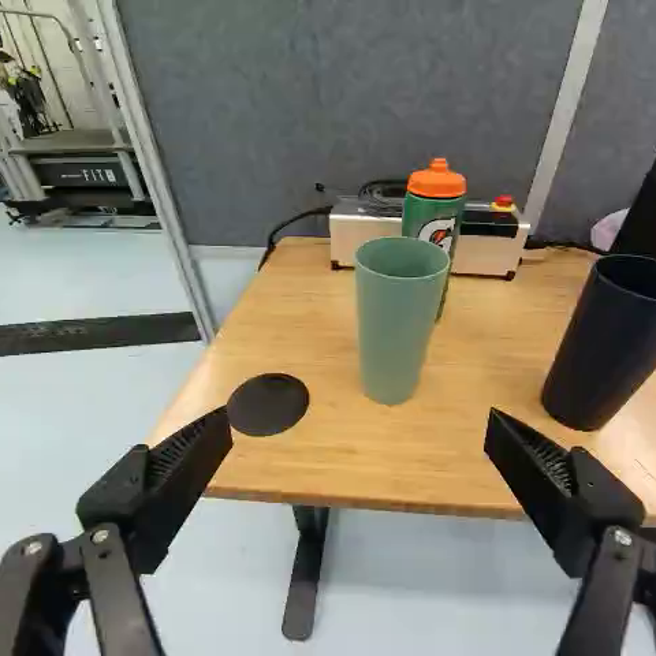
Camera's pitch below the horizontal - 37°
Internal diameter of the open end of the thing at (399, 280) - 3.5 inches
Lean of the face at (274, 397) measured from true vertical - 89°
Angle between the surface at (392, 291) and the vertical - 4°
